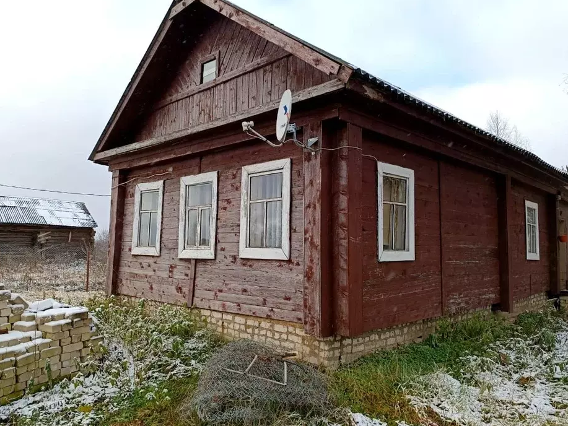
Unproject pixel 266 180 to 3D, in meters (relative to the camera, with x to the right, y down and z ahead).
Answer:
(-0.29, -0.54, 6.83)

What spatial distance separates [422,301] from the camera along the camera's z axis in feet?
23.7

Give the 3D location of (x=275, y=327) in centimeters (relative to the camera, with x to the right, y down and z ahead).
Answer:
(-14, 178, 639)

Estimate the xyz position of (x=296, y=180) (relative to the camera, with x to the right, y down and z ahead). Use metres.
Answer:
(0.19, -0.50, 6.34)

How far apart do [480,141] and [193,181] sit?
566 cm

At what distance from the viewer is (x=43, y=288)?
1235 cm

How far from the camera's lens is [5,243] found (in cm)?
2223

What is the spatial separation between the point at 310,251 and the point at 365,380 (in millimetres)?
1781

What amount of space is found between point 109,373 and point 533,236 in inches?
439

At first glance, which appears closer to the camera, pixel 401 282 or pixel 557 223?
pixel 401 282

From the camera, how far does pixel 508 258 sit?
31.4 ft

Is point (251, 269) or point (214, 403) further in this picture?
point (251, 269)

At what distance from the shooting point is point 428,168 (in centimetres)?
763

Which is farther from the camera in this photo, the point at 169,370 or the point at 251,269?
the point at 251,269

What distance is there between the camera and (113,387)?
207 inches

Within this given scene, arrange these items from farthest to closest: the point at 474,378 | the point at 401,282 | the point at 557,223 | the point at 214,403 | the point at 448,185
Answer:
the point at 557,223 → the point at 448,185 → the point at 401,282 → the point at 474,378 → the point at 214,403

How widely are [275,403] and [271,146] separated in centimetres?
397

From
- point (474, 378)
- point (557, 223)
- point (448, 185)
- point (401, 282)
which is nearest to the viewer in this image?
point (474, 378)

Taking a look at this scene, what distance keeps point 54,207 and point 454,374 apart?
26426 mm

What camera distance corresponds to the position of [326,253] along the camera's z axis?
5678 mm

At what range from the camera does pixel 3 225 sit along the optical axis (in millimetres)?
22006

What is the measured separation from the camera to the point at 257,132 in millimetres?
6887

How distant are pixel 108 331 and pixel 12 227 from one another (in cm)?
1968
